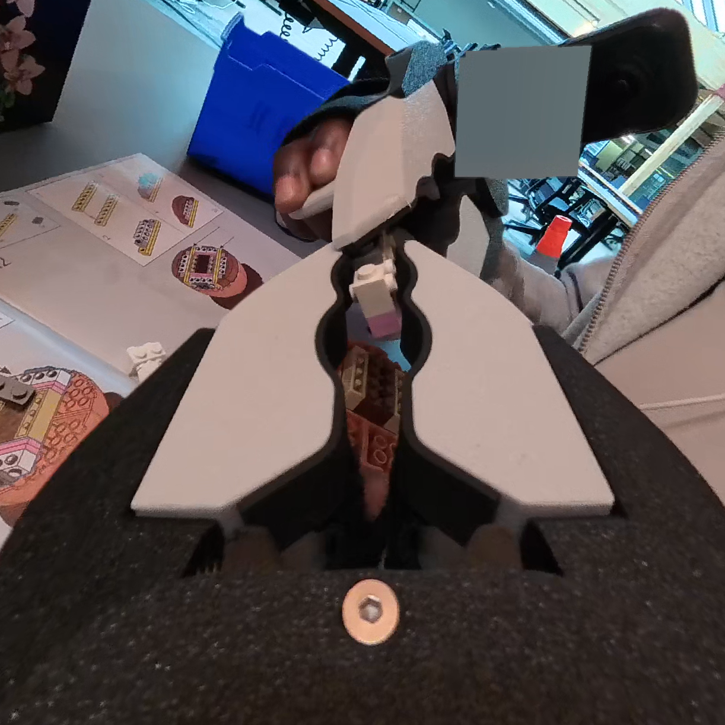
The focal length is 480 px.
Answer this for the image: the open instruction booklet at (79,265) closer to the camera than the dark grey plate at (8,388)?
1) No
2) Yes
1
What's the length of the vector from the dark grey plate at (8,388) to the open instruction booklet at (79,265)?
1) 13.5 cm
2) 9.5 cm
2
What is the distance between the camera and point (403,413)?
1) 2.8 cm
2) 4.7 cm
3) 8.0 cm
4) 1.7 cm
3
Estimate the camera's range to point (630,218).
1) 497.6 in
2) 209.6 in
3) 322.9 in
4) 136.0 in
4
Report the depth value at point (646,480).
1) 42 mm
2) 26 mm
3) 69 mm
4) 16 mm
3
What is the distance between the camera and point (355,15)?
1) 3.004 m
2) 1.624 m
2
